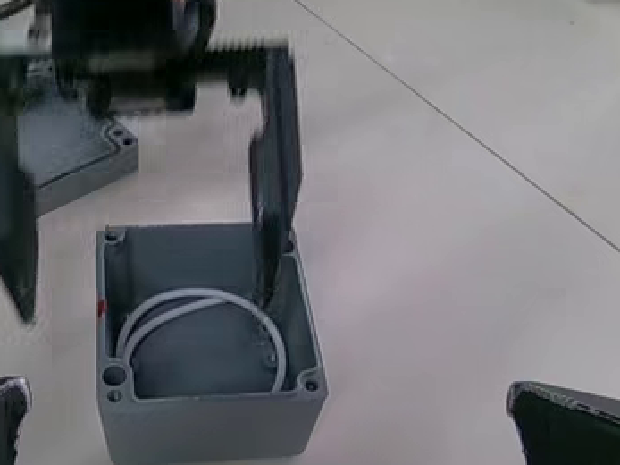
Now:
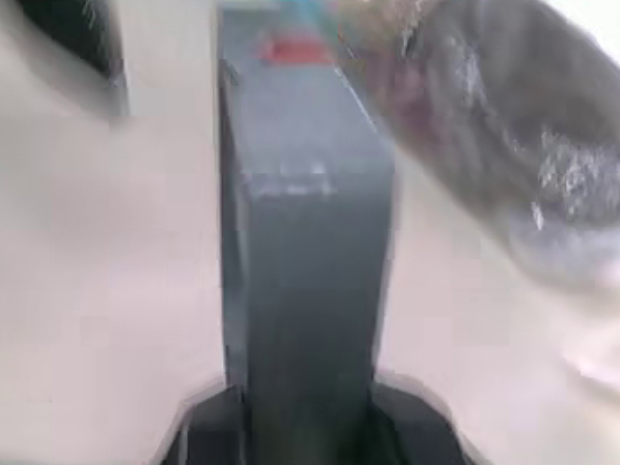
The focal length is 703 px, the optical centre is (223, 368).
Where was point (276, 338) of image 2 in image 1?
moved
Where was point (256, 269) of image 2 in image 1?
moved
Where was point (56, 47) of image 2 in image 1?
out of view
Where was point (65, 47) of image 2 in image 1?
out of view
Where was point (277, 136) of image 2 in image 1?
out of view
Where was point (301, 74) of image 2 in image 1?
out of view
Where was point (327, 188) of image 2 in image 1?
out of view
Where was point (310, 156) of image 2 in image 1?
out of view
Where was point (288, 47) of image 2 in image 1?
out of view
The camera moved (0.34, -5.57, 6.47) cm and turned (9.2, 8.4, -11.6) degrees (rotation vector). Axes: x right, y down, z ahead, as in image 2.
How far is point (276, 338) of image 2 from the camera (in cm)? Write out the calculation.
Same point in image 1: it moved, so can't triangulate
Estimated depth ≈ 7.8 cm
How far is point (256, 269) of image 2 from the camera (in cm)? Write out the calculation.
Same point in image 1: it moved, so can't triangulate
Estimated depth ≈ 7.4 cm
